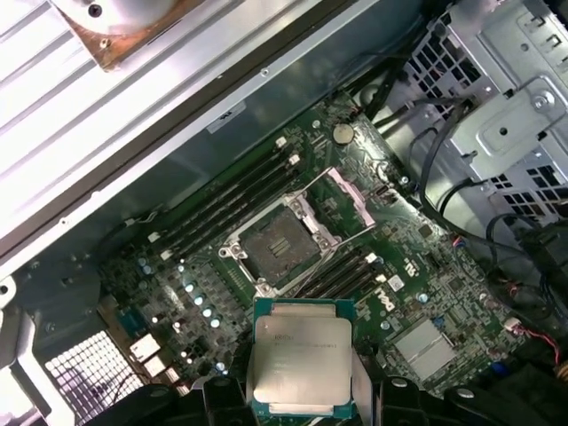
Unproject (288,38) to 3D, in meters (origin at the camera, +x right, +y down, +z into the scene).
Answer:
(0.003, -0.098, 0.191)

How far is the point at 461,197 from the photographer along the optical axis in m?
0.35

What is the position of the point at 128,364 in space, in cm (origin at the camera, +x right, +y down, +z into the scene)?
(-13.3, 12.6, 30.0)

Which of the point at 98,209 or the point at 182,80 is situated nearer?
the point at 98,209

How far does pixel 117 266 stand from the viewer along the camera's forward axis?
1.116 feet

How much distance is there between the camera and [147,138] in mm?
191

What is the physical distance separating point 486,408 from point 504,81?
0.25 metres

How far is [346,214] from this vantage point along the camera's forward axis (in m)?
0.34

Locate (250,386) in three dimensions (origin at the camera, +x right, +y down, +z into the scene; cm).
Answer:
(-1.3, 6.7, 13.9)

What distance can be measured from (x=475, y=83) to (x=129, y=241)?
13.22 inches

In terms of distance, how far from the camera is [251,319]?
337mm

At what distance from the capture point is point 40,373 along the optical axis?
20.4 cm

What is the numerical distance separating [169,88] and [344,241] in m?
0.24

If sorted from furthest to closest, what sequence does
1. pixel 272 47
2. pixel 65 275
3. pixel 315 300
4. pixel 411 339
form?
pixel 411 339, pixel 65 275, pixel 272 47, pixel 315 300

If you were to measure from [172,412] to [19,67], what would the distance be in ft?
1.40

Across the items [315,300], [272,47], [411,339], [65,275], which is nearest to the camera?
[315,300]

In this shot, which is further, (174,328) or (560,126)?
(174,328)

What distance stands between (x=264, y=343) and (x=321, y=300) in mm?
32

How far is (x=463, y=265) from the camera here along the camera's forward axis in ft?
1.11

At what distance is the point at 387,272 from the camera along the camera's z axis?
13.32 inches

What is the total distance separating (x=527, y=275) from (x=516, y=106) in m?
0.16

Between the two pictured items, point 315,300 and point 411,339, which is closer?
point 315,300

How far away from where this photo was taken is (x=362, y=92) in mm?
359
